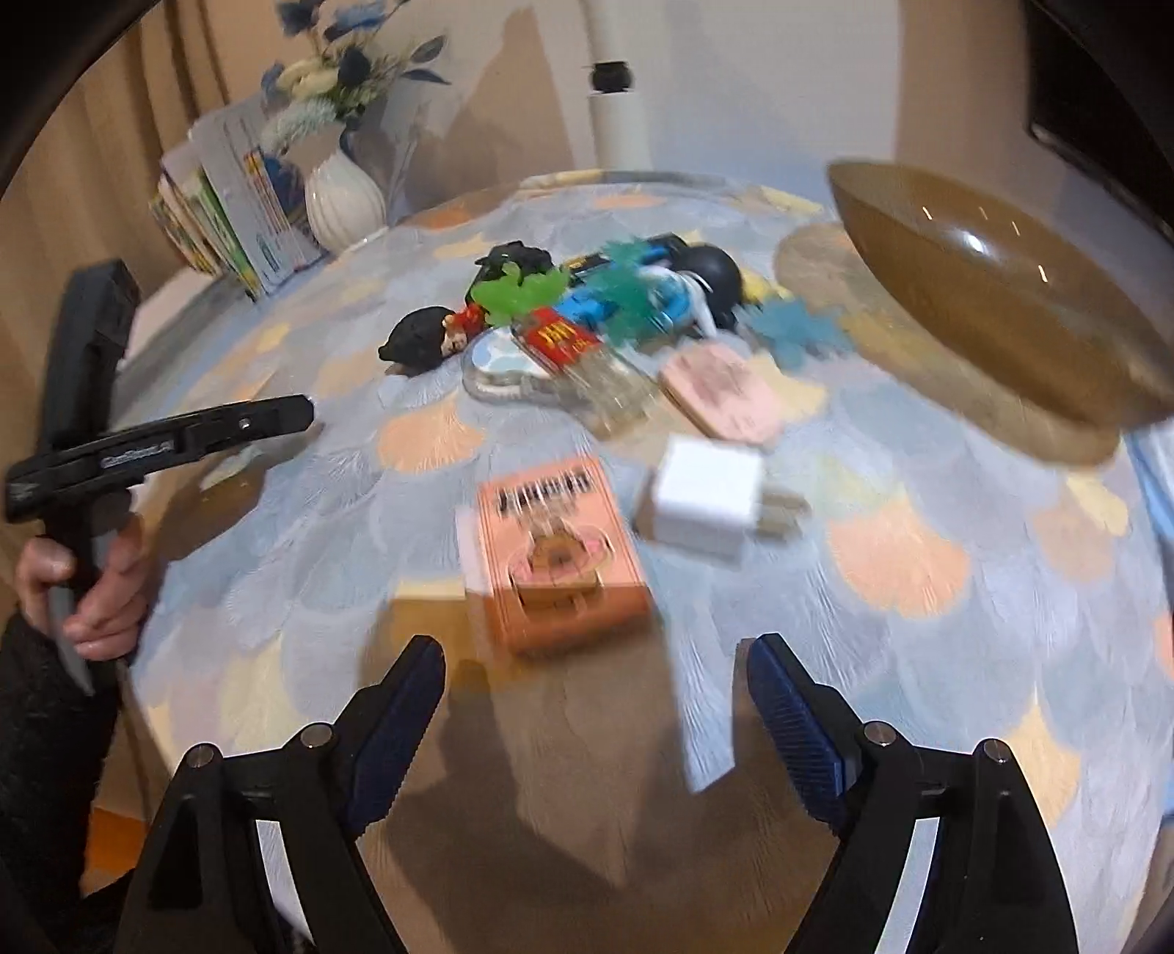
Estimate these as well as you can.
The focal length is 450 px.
Wider than 0.08 m? I mean the white charger. (yes/no)
No
What's the 3D distance the orange box @ column 557, row 547 to the white charger @ column 705, row 507?
0.042 m
Tell me the distance between the camera and the orange box.
0.122 m
